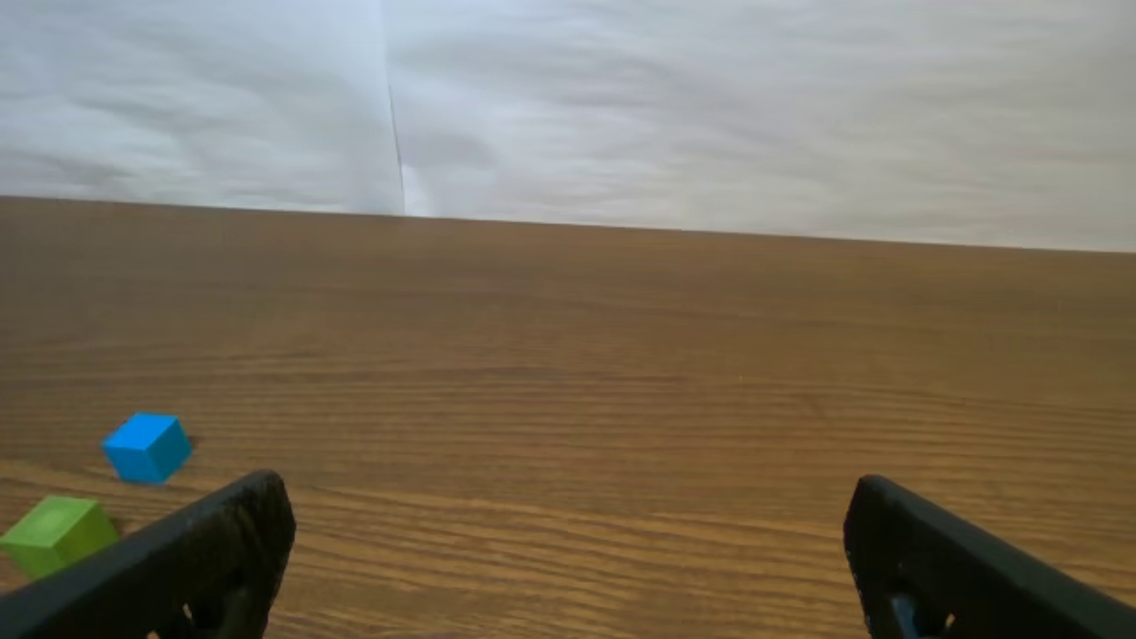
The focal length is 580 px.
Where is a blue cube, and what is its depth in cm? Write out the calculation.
Position in the image: (146, 446)
Endpoints: (126, 420), (169, 474)
Apparent size = √((169 − 126)² + (474 − 420)²) = 69 px
Physical size ≈ 3.9 cm
Depth = focal length × physical size / apparent size = 580 × 3.9 / 69 = 32.8 cm
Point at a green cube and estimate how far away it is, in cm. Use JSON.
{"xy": [57, 531], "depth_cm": 26.1}
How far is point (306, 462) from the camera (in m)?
0.337
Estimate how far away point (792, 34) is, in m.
0.516
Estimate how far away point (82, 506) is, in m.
0.273
